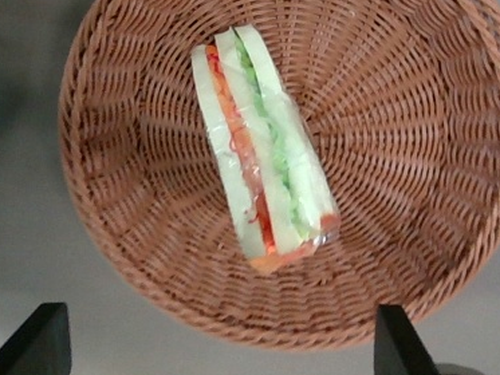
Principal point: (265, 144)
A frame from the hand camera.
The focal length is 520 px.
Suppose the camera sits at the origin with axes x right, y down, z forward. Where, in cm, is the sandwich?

(-0.2, 0.5, 28.4)

